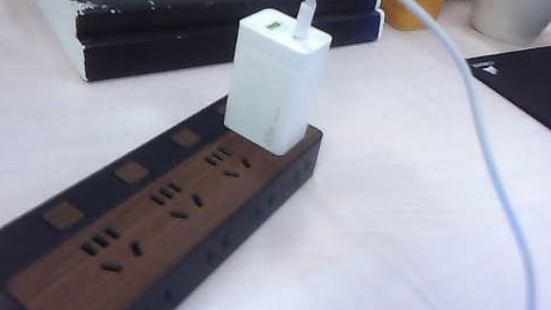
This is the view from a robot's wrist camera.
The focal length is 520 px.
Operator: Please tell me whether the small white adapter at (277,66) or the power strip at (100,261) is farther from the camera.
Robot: the small white adapter
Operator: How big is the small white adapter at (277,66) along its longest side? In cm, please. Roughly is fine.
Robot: approx. 7 centimetres
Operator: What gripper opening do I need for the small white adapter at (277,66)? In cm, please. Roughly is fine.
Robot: approx. 4 centimetres
